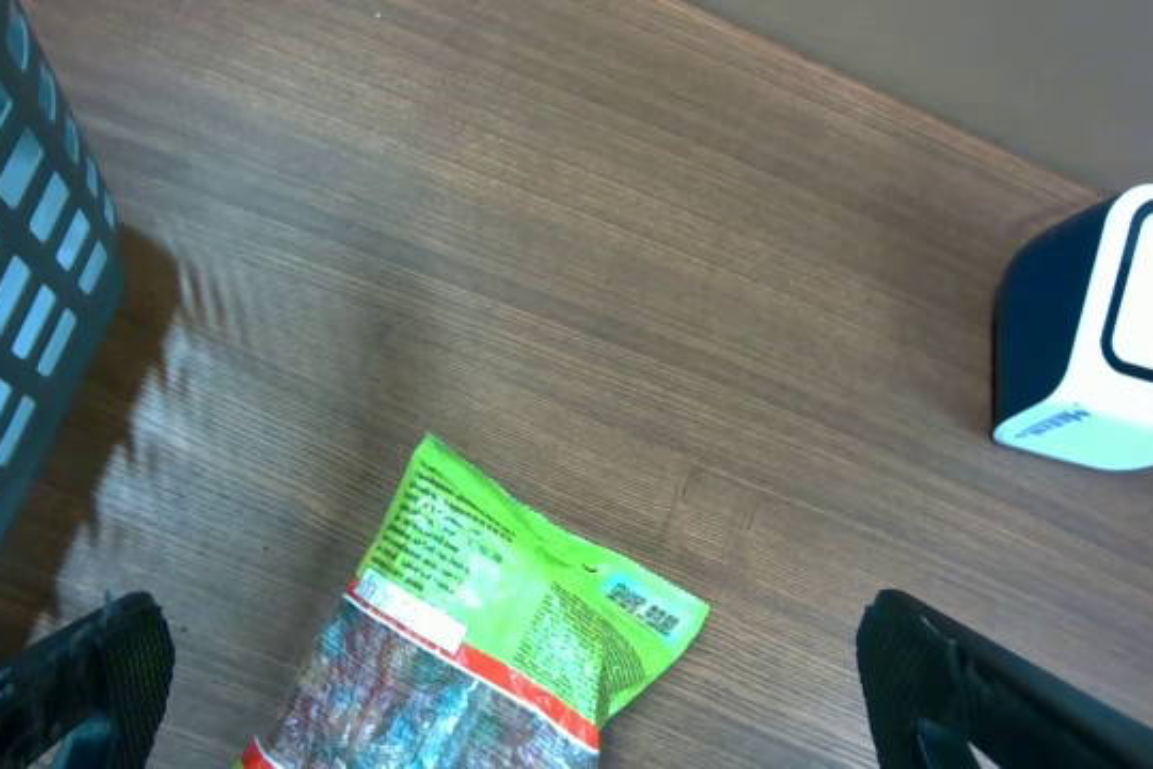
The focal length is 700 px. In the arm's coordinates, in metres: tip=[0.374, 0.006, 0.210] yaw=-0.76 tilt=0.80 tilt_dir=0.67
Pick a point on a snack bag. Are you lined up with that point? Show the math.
Snack bag: at (504, 631)
Spot straight below the gripper: (444, 627)
Error right in the image ≈ 0.023 m
Error up in the image ≈ -0.001 m
Image right, in the arm's axes = (cos(yaw), sin(yaw)) = (cos(-0.76), sin(-0.76)) = (0.725, -0.689)
Image up, in the arm's axes = (-sin(yaw), cos(yaw)) = (0.689, 0.725)
Move = error right × image right + error up × image up = 0.023 × (0.725, -0.689) + (-0.001) × (0.689, 0.725) = (0.016, -0.017) m
Target = tip + move = (0.374, 0.006) + (0.016, -0.017) = (0.390, -0.011) m
Length of the move = √(0.016² + (-0.017)²) = 0.023 m
Lined up (within 0.02 m)? 0.023 ≥ 0.02, so no
